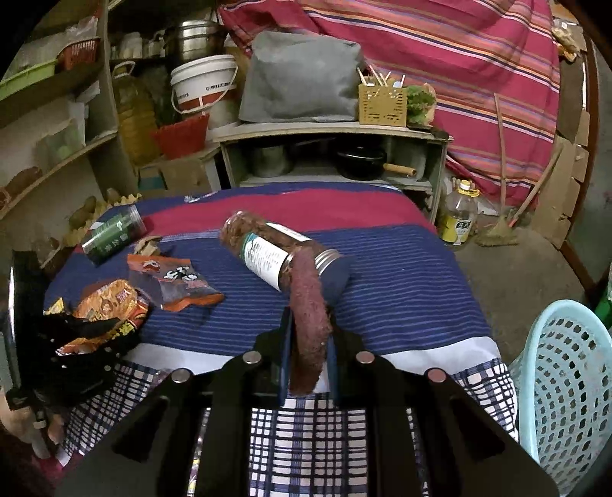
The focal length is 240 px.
From where the picture was taken, the spot at pixel [373, 88] is about 57.1 centimeters away.
Comparing the spot at pixel [209, 160] and the spot at pixel [221, 293], the more distant object is the spot at pixel [209, 160].
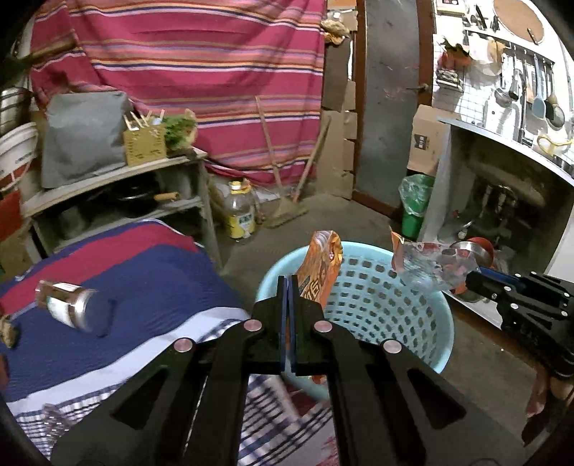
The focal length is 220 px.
From where the picture was taken, the spot at pixel [306, 188] is about 167.2 centimeters away.
Comparing the spot at pixel [401, 142] and the spot at pixel [190, 82], the more distant object is the spot at pixel [401, 142].
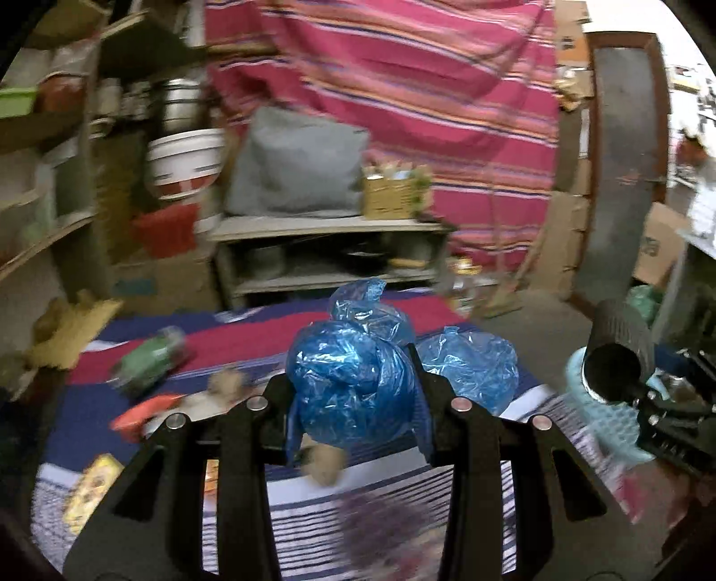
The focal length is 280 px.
From where the picture was taken, the spot at pixel [570, 315] is about 133.9 centimeters away.
Comparing the spot at pixel [188, 99] and the spot at pixel [208, 408], the more distant object is the spot at pixel [188, 99].
